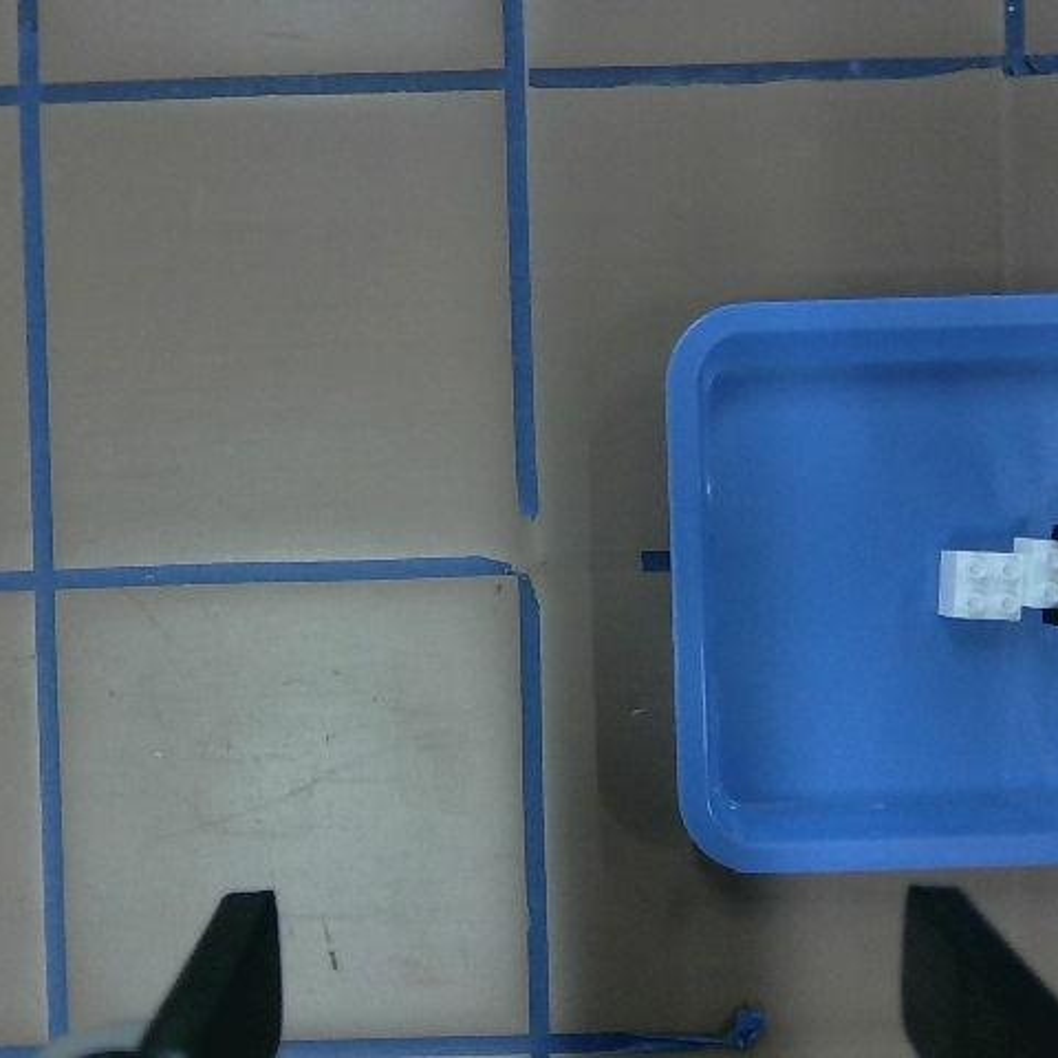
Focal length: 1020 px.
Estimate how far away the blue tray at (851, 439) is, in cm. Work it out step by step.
Actual size ≈ 26.4 cm
Edges: (940, 298), (954, 864)
Size in pixels = sqrt((954 - 940)^2 + (864 - 298)^2) = 566 px
Depth = focal length * actual size / size in pixels = 1020 * 26.4 / 566 = 47.6 cm
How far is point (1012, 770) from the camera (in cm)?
50.5
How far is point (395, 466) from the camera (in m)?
0.51
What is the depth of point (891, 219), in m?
0.50
